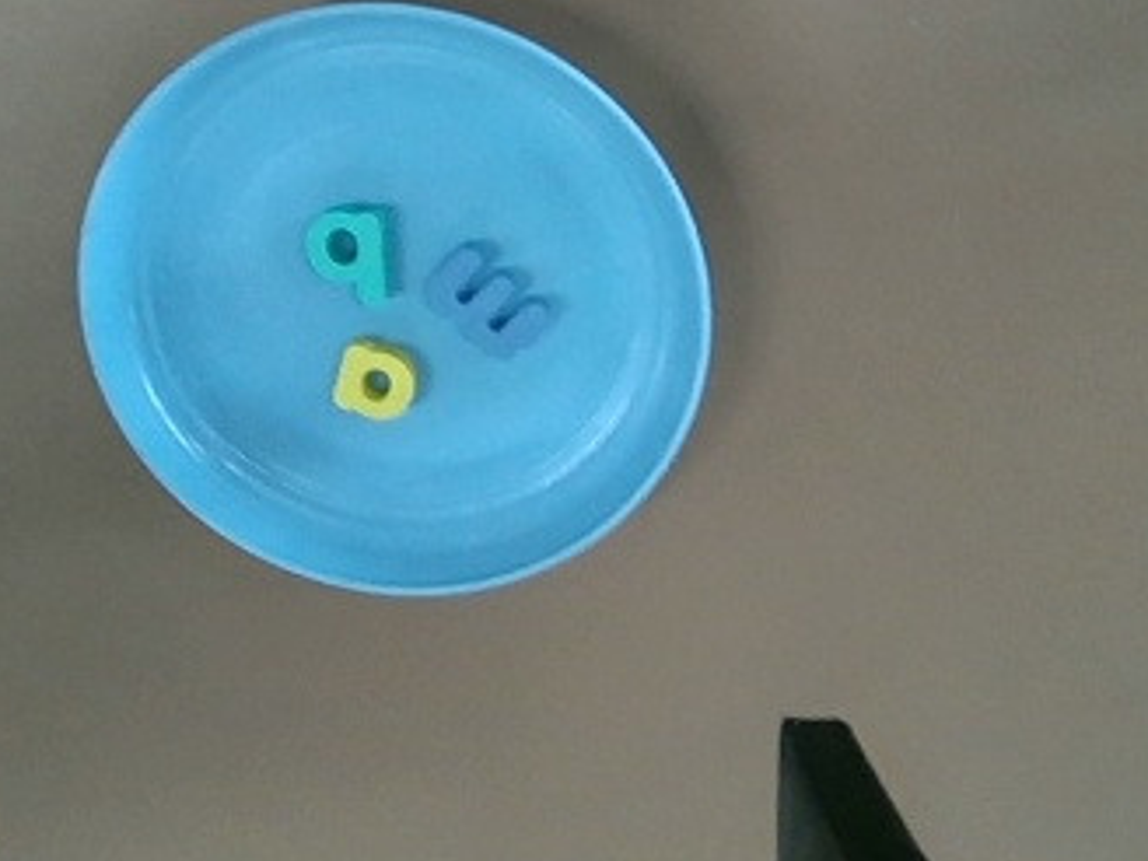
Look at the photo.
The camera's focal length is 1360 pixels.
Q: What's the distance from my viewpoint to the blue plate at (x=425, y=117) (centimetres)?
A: That's 41.6 cm.
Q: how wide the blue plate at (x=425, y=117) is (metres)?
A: About 0.196 m across.
